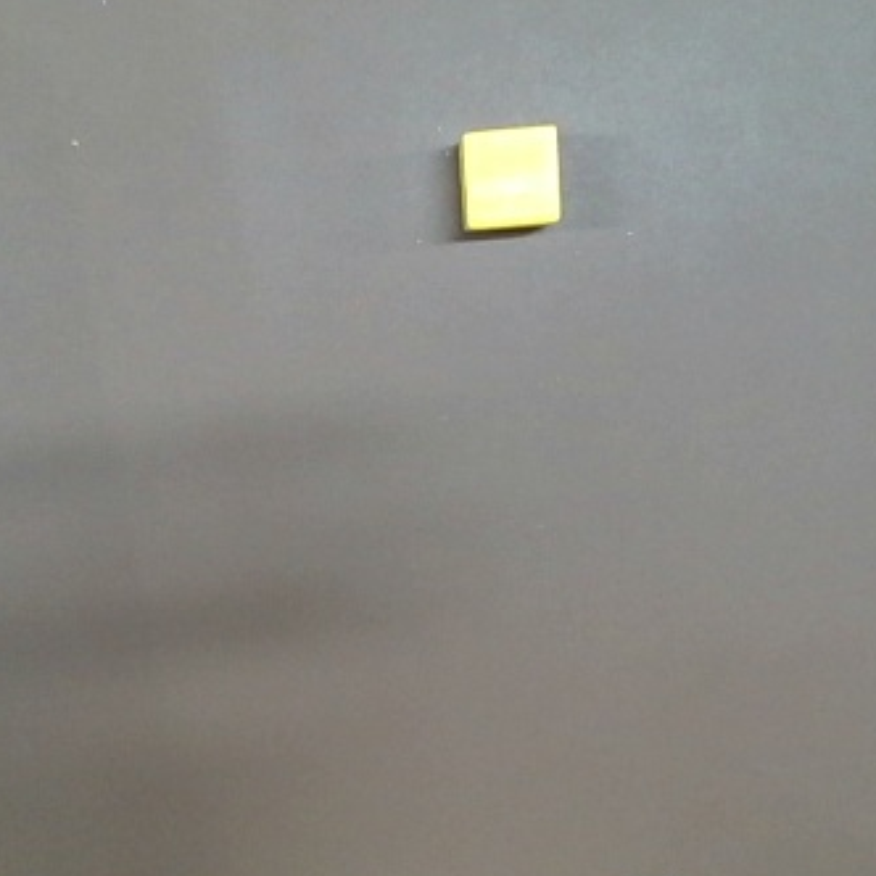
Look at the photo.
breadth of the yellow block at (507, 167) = 5.2 centimetres
